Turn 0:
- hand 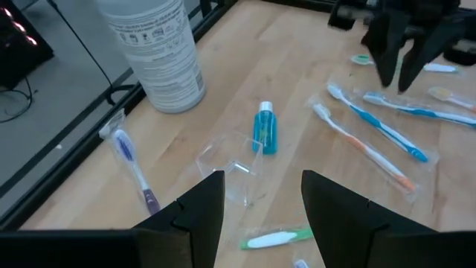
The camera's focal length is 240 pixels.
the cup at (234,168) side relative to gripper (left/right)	Left.
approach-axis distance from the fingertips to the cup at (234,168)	22.6 cm.
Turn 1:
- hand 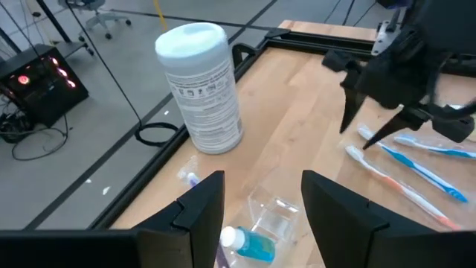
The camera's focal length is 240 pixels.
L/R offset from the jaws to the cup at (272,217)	Right 3.9 cm.
